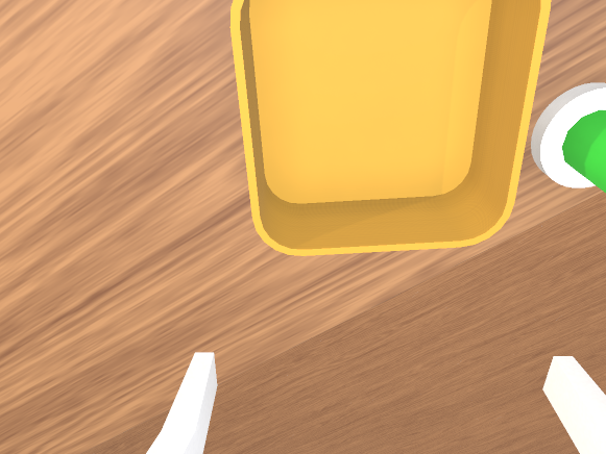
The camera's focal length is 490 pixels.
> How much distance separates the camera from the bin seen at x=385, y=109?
The camera is 42.2 cm from the bin seen at x=385, y=109.
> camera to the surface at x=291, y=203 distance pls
Maybe 46.1 cm.
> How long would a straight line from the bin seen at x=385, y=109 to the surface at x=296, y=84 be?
It comes to 7.9 cm.
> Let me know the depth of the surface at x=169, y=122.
42.5 cm, roughly.
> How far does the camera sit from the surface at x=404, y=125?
42.9 cm.
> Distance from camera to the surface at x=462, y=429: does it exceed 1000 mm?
yes
